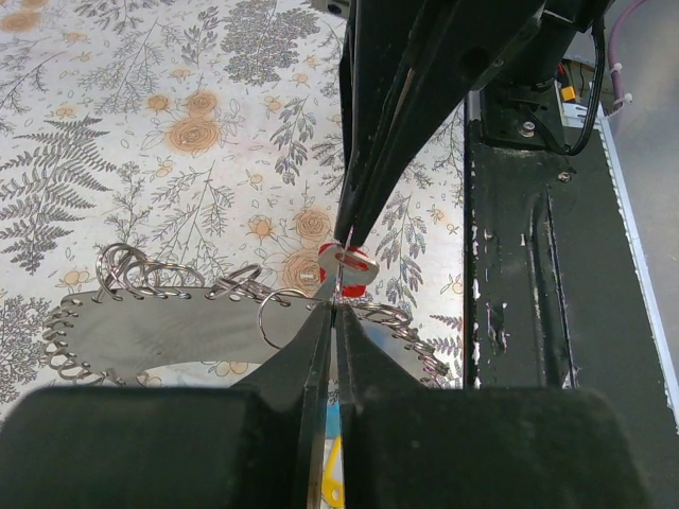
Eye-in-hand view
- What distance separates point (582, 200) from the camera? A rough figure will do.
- 0.33 m.
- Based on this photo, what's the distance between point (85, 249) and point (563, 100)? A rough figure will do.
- 0.44 m.
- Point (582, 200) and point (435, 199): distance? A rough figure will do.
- 0.12 m.
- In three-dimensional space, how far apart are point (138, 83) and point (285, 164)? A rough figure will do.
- 0.18 m.
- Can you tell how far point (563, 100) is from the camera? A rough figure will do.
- 0.40 m.
